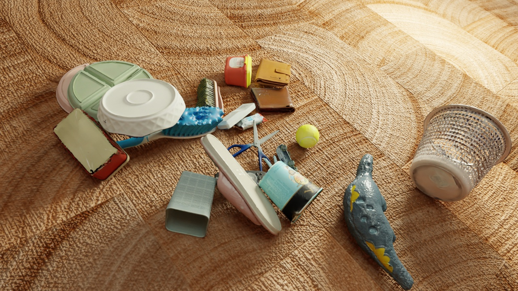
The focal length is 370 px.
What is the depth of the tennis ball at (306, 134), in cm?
102.4
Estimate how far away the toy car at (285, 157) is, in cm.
97.2
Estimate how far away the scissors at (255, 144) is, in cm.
98.1
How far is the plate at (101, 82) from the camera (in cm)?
98.4
